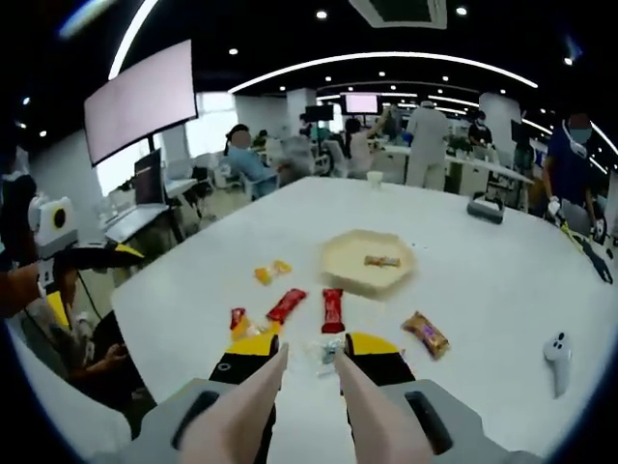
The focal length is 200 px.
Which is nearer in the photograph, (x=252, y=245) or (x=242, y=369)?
(x=242, y=369)

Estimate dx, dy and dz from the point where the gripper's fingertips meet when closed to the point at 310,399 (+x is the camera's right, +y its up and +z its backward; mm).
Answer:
(-14, -152, -78)

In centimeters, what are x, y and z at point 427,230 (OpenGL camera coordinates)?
(34.7, 2.7, -55.2)

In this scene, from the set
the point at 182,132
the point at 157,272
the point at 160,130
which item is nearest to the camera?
the point at 157,272

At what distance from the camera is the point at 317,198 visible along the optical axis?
85.7 centimetres

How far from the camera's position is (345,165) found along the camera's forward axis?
7.509 feet

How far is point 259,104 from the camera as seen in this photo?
517.2cm

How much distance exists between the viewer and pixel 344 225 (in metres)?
0.620

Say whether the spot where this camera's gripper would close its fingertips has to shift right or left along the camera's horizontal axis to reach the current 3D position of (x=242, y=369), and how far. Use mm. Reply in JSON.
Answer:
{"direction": "left", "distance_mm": 38}

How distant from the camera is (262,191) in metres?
1.950

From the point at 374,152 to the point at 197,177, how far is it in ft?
7.354

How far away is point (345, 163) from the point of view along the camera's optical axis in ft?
7.441

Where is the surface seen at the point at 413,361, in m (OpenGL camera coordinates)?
(0.147, -0.177, -0.233)

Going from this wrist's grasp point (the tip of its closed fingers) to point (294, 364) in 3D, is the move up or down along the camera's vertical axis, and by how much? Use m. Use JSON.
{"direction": "down", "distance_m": 0.125}

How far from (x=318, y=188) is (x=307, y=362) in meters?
0.846

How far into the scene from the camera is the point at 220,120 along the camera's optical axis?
172.75 inches

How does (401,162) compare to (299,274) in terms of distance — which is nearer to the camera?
(299,274)

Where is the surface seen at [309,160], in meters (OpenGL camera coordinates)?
(-0.039, 0.947, -2.340)

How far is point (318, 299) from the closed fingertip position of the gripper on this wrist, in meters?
0.248

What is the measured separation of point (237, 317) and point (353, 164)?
225.4 centimetres

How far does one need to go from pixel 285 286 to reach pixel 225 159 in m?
1.793

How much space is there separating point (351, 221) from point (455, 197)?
60.1 cm

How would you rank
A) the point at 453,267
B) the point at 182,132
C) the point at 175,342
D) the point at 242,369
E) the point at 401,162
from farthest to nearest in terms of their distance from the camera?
the point at 182,132, the point at 401,162, the point at 453,267, the point at 175,342, the point at 242,369

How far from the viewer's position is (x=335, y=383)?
22.5 cm

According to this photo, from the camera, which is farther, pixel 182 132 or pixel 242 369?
pixel 182 132

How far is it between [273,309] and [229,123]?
585.6 centimetres

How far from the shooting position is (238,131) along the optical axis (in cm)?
163.1
